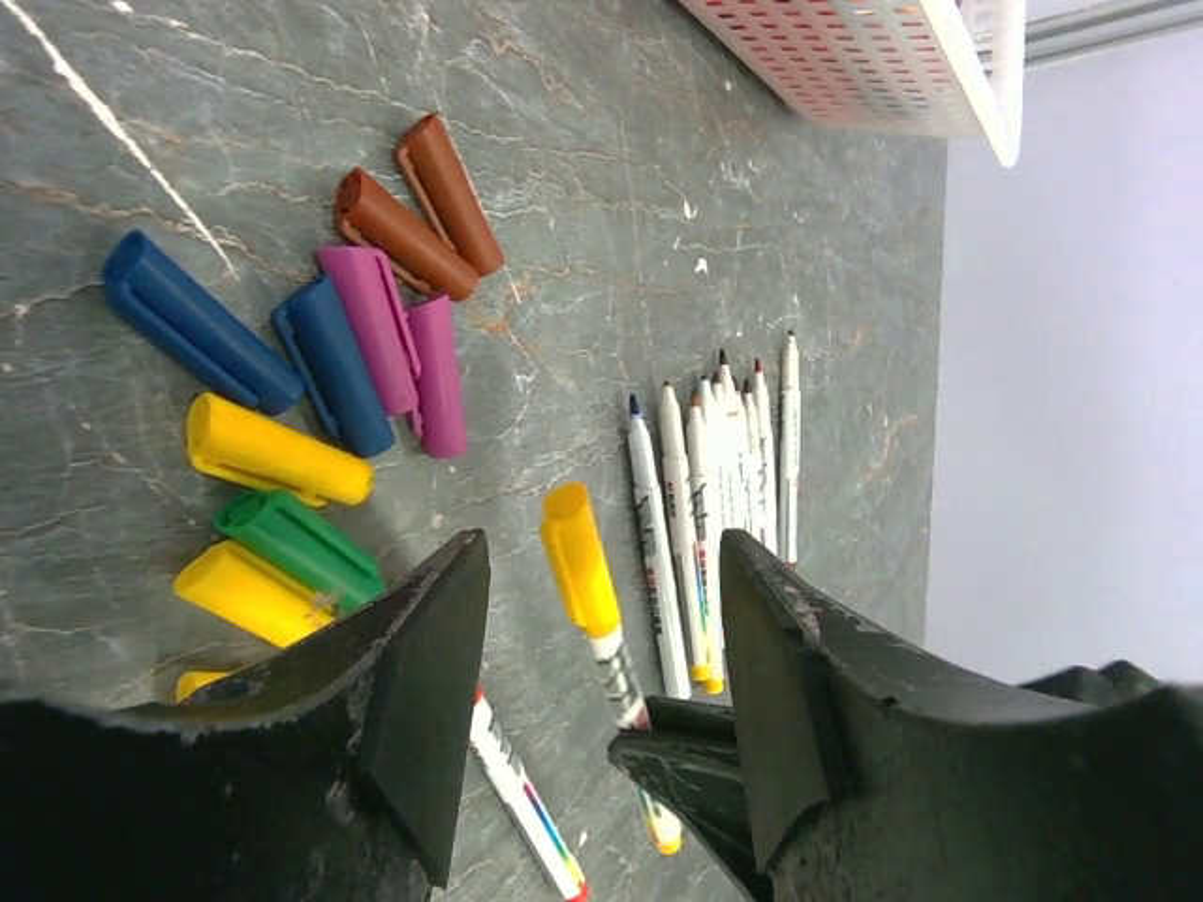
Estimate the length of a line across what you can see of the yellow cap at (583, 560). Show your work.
Actual size ≈ 1.3 cm
Opposite edges: (554, 569), (605, 555)
Size in pixels = √((605 - 554)² + (569 - 555)²) = 53 px
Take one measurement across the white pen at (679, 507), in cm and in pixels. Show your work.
Actual size ≈ 12.8 cm
Opposite edges: (666, 382), (699, 681)
Size in pixels = √((699 - 666)² + (681 - 382)²) = 301 px
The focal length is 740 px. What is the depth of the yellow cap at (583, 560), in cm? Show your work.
Distance = focal length × actual size / size in pixels = 740 × 1.3 / 53 = 18.2 cm
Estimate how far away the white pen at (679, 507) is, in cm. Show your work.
Distance = focal length × actual size / size in pixels = 740 × 12.8 / 301 = 31.5 cm
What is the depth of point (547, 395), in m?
0.237
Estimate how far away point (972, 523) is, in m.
0.733
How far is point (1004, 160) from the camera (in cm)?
35.2
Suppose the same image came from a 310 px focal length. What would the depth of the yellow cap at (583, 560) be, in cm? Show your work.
Distance = focal length × actual size / size in pixels = 310 × 1.3 / 53 = 7.6 cm
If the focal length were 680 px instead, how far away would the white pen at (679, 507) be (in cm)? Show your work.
Distance = focal length × actual size / size in pixels = 680 × 12.8 / 301 = 28.9 cm
